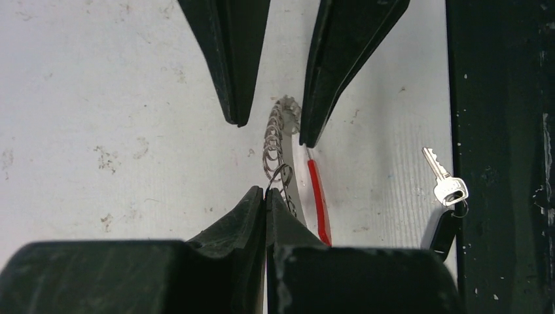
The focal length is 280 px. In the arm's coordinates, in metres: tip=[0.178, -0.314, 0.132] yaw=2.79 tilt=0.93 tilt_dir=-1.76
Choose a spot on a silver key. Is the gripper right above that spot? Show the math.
Silver key: pixel (449, 190)
Going straight down, the gripper lands at: (298, 182)
Error right in the picture ≈ 0.129 m
Error up in the picture ≈ -0.004 m
Picture right, in the arm's axes = (cos(yaw), sin(yaw)) = (cos(2.79), sin(2.79)) = (-0.939, 0.344)
Picture up, in the arm's axes = (-sin(yaw), cos(yaw)) = (-0.344, -0.939)
Move = error right × picture right + error up × picture up = 0.129 × (-0.939, 0.344) + (-0.004) × (-0.344, -0.939) = (-0.120, 0.048) m
New position = tip + move = (0.178, -0.314) + (-0.120, 0.048) = (0.058, -0.266) m
Distance to move = √((-0.120)² + 0.048²) = 0.129 m
Lined up (within 0.02 m)? 0.129 ≥ 0.02, so no
